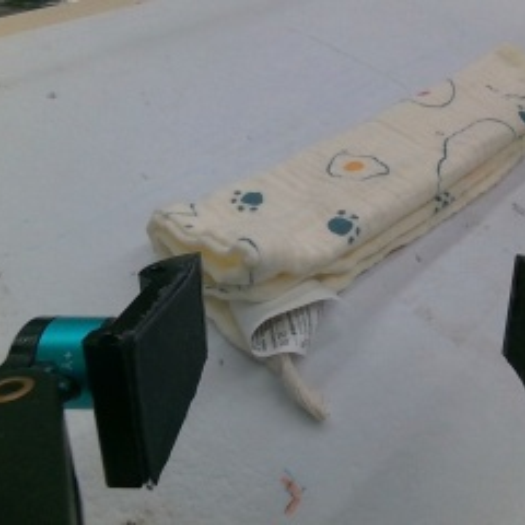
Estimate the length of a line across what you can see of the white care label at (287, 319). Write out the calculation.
Real size ≈ 2.1 cm
Edge pixels: (281, 296), (297, 352)
Size in the image = √((297 − 281)² + (352 − 296)²) = 58 px
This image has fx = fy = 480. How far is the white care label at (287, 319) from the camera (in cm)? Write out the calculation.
Depth = focal length × real size ÷ size in the image = 480 × 2.1 ÷ 58 = 17.4 cm
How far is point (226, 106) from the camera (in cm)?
30.1
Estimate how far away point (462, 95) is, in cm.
29.4
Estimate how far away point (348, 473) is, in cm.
16.0
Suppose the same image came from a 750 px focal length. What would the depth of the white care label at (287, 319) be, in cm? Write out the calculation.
Depth = focal length × real size ÷ size in the image = 750 × 2.1 ÷ 58 = 27.2 cm
